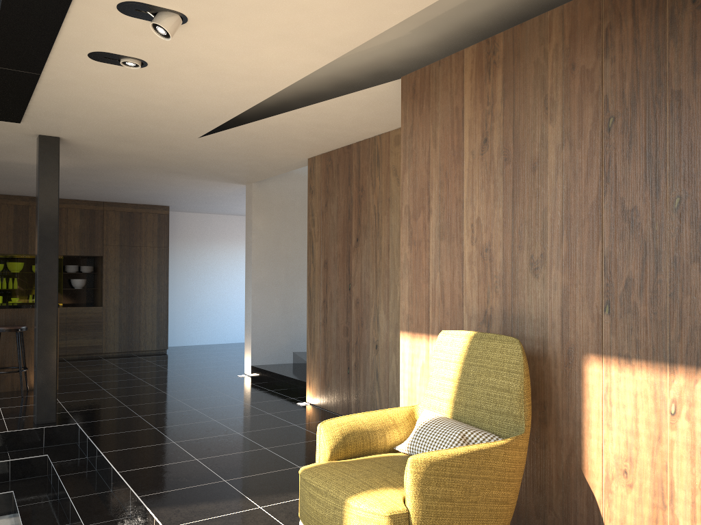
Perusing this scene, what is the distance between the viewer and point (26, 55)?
359 centimetres

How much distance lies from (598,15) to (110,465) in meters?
4.21

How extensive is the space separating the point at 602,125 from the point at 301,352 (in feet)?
21.1

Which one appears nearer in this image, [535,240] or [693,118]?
[693,118]

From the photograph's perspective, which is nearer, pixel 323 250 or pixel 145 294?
pixel 323 250

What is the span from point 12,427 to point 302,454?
9.22 feet

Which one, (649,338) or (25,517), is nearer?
(649,338)

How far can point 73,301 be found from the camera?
11.0 metres

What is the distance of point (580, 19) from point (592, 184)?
786 mm

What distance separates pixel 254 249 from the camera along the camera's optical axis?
27.8ft

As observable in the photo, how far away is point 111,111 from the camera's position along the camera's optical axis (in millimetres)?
4834

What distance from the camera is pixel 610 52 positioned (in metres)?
2.71

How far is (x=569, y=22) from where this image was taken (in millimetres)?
2890

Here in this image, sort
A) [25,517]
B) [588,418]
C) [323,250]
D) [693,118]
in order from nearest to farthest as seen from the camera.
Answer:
[693,118] → [588,418] → [25,517] → [323,250]

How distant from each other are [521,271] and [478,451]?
103 centimetres

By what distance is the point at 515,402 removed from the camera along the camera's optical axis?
2.79 meters

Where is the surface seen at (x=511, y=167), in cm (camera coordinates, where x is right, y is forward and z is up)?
(84, 318, 54)

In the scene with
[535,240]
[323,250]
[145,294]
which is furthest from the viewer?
[145,294]

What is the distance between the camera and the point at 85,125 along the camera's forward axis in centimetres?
530

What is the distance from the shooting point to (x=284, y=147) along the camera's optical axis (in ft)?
20.2

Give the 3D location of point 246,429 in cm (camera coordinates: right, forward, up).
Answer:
(-94, 547, -143)

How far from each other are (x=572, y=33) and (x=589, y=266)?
3.64 ft

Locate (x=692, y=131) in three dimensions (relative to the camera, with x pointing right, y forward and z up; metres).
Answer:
(1.35, 2.40, 0.55)
